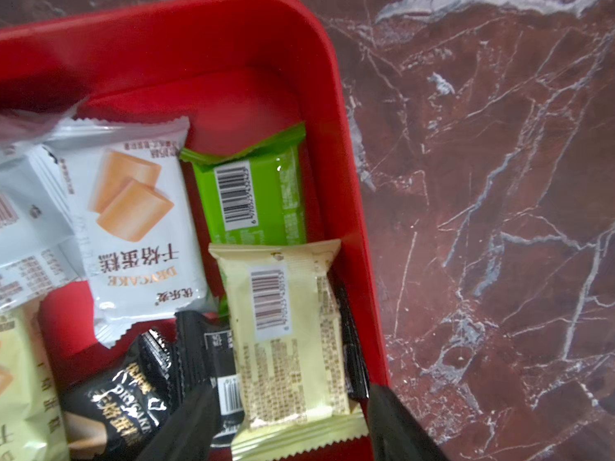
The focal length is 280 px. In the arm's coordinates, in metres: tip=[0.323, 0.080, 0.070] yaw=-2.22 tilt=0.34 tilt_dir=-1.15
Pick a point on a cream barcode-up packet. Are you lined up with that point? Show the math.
Cream barcode-up packet: pixel (286, 332)
Going straight down, the gripper lands at: (287, 378)
Gap right in the picture ≈ 0.000 m
Gap up in the picture ≈ 0.015 m
Picture right, in the arm's axes = (cos(yaw), sin(yaw)) = (cos(-2.22), sin(-2.22)) = (-0.605, -0.797)
Picture up, in the arm's axes = (-sin(yaw), cos(yaw)) = (0.797, -0.605)
Move = gap right × picture right + gap up × picture up = 0.000 × (-0.605, -0.797) + 0.015 × (0.797, -0.605) = (0.012, -0.009) m
Target = tip + move = (0.323, 0.080) + (0.012, -0.009) = (0.335, 0.071) m
Length of the move = √(0.012² + (-0.009)²) = 0.015 m
Lined up (within 0.02 m)? 0.015 < 0.02, so yes
